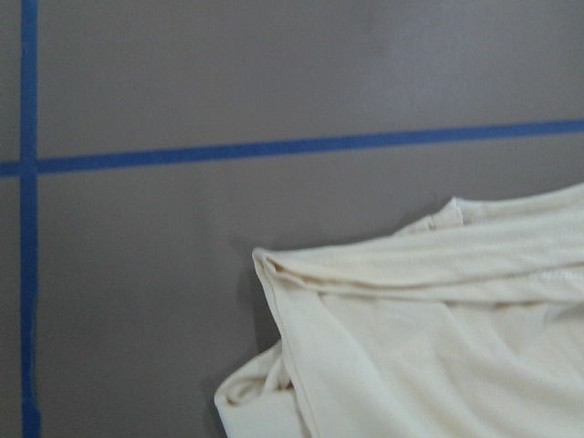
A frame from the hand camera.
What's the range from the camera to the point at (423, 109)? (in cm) approximately 28.3cm
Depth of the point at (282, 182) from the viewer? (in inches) approximately 10.5in
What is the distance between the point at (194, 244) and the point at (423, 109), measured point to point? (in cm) approximately 17.3cm
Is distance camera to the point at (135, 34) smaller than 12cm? no
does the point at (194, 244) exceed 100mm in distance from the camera yes
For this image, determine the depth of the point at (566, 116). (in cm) approximately 29.1cm
